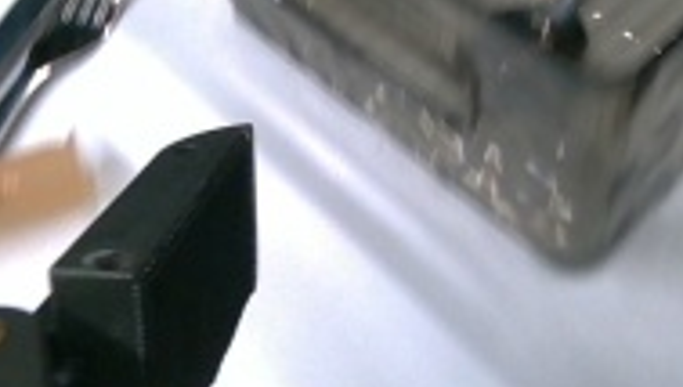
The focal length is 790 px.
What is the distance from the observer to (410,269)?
0.668ft

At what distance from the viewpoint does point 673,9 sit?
236mm

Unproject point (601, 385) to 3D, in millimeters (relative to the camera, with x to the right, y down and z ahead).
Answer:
(60, 44, 180)

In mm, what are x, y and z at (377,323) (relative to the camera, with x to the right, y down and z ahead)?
(10, 32, 197)

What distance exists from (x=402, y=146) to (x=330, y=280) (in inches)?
1.74

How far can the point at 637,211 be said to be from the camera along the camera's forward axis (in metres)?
0.19

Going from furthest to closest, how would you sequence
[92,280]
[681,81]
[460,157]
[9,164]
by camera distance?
1. [9,164]
2. [460,157]
3. [681,81]
4. [92,280]

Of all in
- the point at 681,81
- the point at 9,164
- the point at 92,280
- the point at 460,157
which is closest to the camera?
the point at 92,280

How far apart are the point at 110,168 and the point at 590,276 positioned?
141 millimetres

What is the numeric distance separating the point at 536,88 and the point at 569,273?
6.5 cm

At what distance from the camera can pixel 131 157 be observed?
24.0cm

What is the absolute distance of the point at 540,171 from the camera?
0.560ft

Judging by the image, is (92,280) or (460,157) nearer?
(92,280)

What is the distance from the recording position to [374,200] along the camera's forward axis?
0.22 m

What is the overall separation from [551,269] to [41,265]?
0.14 meters

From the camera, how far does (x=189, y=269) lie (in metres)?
0.07

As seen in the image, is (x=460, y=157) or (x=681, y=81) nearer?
(x=681, y=81)

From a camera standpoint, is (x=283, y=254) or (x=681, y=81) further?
(x=283, y=254)

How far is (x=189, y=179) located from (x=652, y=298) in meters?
0.15

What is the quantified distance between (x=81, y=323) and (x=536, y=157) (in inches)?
4.82

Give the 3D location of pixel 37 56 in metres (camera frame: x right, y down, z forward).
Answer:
(-0.099, -0.046, 0.267)

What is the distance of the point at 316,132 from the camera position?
233 millimetres

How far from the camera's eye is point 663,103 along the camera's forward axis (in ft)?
0.50
